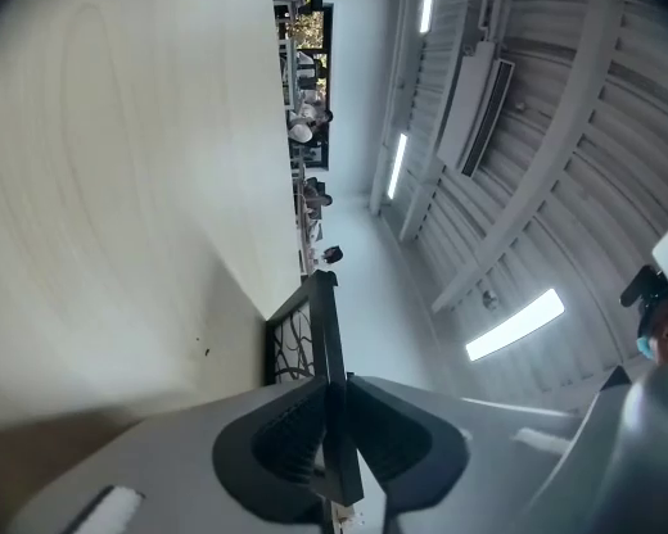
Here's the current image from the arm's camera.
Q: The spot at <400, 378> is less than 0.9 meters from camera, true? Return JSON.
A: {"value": false}
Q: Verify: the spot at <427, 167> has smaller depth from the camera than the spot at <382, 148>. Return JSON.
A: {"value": true}
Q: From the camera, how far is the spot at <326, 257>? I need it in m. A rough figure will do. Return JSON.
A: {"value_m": 2.3}
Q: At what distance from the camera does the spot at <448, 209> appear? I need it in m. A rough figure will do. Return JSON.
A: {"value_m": 2.4}
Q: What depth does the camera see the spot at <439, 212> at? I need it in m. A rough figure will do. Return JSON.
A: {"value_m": 2.6}
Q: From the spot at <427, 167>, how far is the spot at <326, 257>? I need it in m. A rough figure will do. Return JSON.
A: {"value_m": 1.8}
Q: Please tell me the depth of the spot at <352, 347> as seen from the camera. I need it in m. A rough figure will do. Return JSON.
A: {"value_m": 2.3}
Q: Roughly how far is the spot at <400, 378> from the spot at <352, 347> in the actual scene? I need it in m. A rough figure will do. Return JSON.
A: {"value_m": 0.7}
